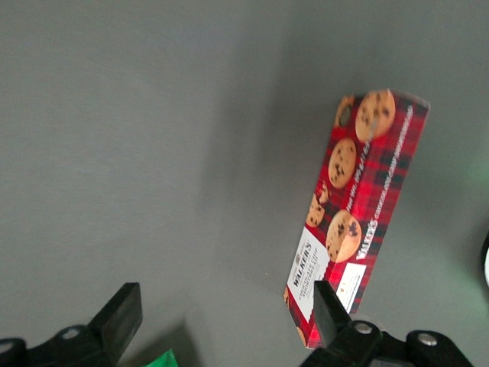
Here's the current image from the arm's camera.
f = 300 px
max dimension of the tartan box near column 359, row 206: 232 millimeters.
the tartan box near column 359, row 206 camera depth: 239 millimeters.
